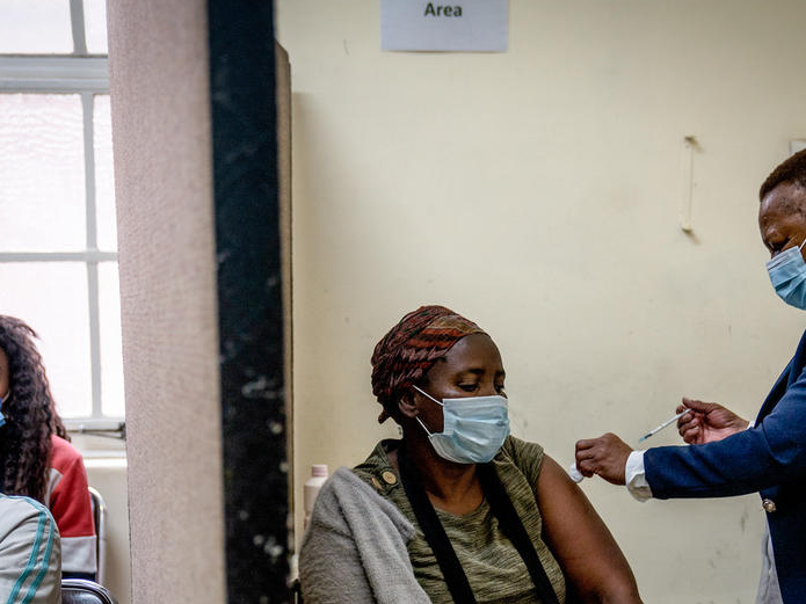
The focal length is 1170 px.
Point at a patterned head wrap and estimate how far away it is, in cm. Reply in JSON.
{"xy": [414, 350], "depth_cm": 181.9}
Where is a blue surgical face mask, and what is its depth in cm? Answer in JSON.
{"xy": [799, 276], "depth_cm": 188.6}
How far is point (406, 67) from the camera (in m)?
2.537
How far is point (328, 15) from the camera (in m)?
2.520
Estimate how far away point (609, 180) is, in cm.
256.2
